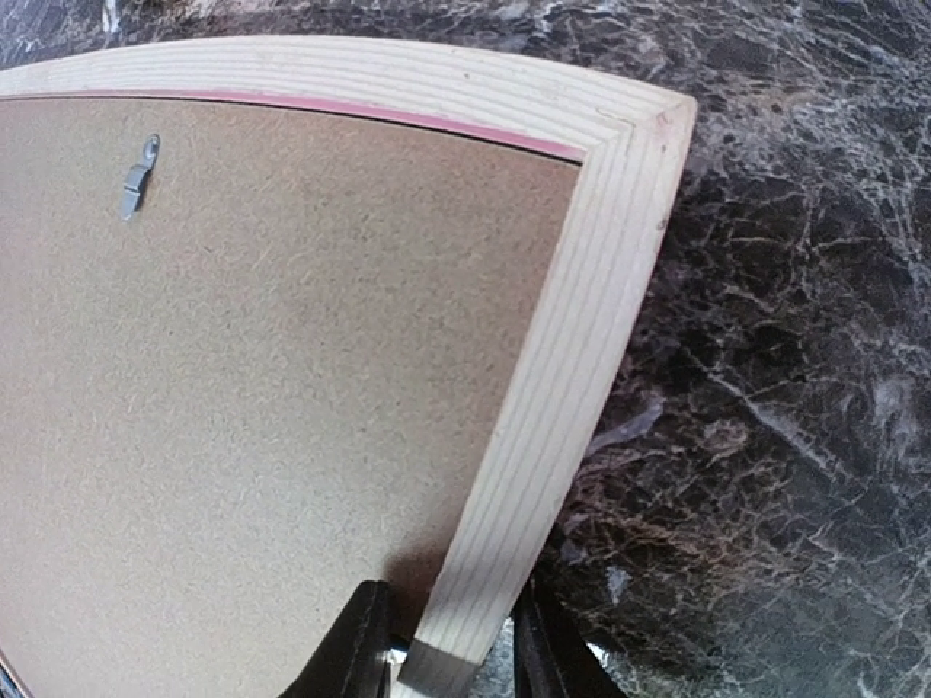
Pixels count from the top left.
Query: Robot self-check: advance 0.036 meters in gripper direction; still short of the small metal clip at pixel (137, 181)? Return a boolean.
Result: True
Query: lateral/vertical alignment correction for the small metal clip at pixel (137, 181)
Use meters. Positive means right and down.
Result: (-0.091, -0.080)
